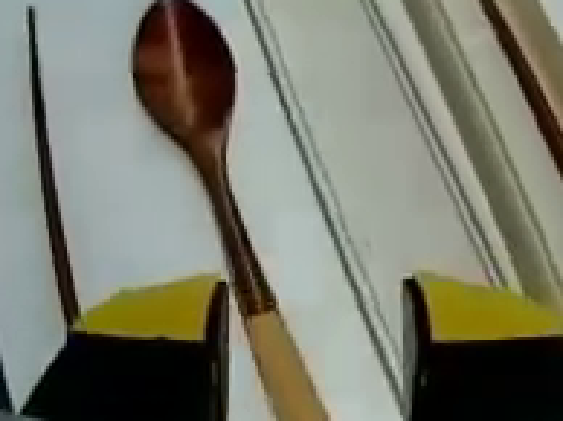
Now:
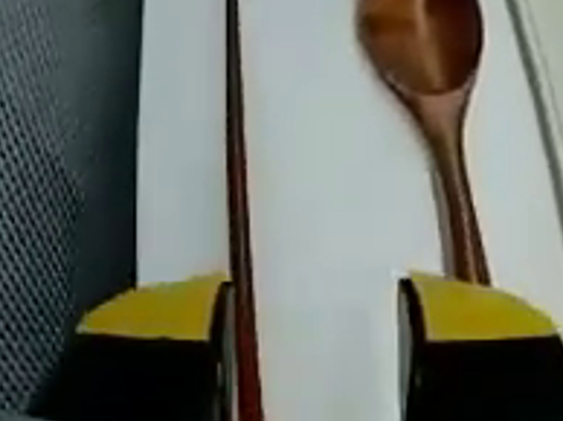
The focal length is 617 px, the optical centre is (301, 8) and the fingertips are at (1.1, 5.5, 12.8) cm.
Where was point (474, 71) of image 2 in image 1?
[231, 109]
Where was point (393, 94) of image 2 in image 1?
[167, 134]
